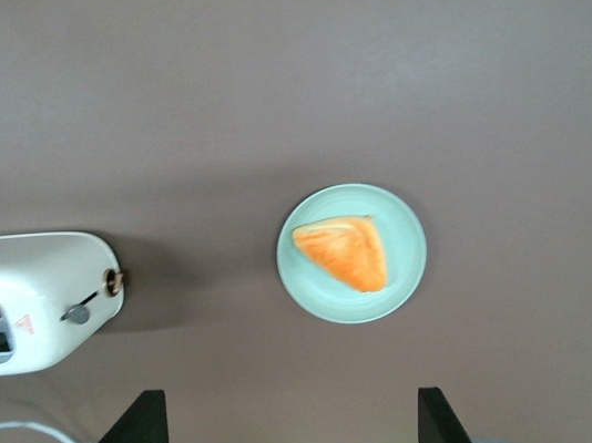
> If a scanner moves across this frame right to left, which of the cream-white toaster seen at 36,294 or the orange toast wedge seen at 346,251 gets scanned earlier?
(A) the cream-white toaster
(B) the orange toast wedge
(B) the orange toast wedge
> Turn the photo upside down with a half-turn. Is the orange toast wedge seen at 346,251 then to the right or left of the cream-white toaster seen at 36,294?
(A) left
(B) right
(A) left
